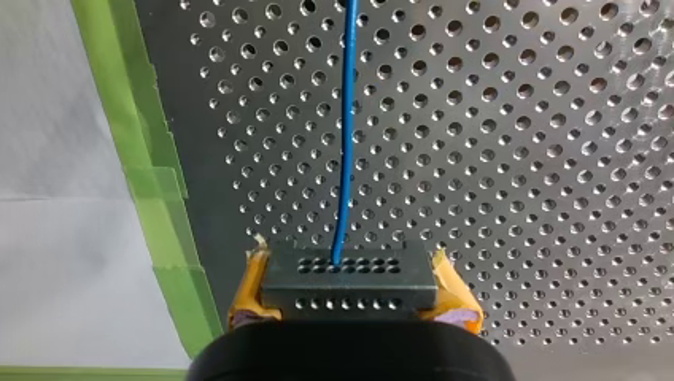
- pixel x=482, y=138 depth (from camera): 0.301 m.
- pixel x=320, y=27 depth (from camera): 0.275 m.
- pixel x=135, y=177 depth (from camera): 0.345 m.
